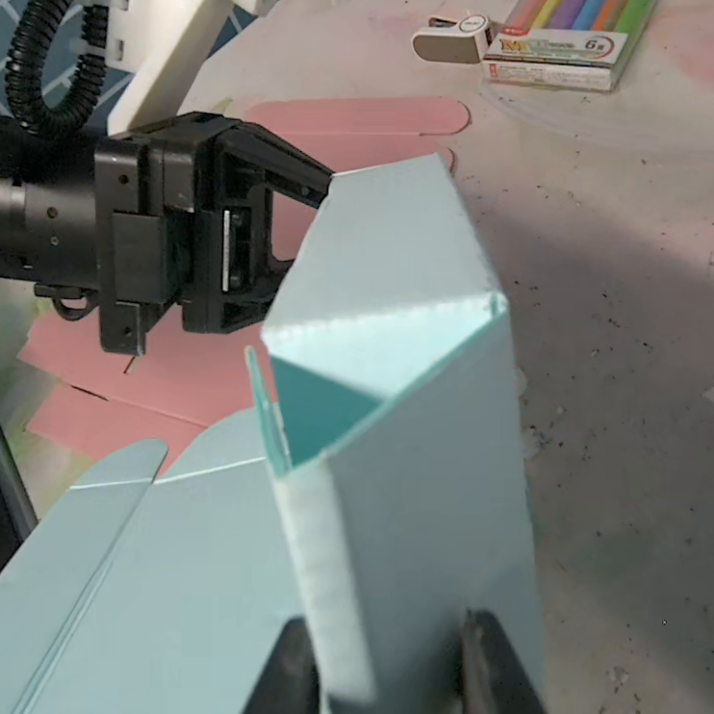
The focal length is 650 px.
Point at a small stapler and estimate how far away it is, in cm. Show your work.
Position in the image: (449, 39)
Edge pixels: (412, 39), (489, 39)
Apparent size = 489 - 412 = 77 px
Physical size ≈ 6.4 cm
Depth = focal length × physical size / apparent size = 650 × 6.4 / 77 = 54.0 cm
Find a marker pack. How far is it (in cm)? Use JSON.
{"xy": [579, 15], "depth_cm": 49.0}
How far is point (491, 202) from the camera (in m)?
0.433
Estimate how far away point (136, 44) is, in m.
0.229
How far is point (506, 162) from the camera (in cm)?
45.0
